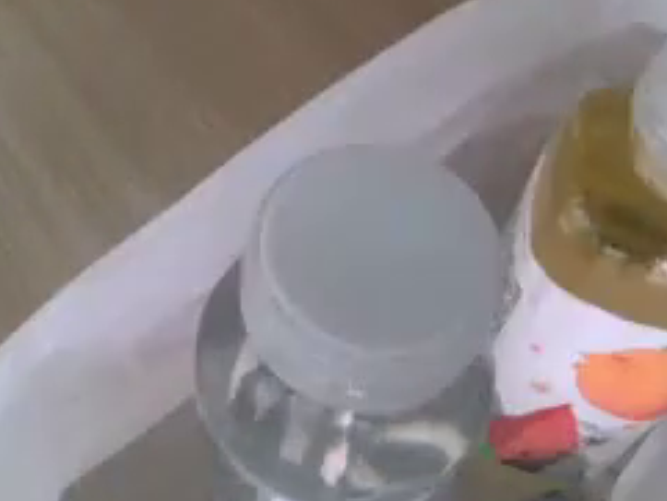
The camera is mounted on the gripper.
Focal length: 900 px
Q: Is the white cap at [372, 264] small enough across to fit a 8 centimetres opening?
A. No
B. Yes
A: B
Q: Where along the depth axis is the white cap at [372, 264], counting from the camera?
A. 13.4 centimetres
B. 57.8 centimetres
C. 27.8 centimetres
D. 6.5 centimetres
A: A
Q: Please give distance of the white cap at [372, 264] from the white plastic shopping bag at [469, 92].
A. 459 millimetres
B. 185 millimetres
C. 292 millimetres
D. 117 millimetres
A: B
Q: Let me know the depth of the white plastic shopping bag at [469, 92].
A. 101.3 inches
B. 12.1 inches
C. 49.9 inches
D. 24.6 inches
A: B
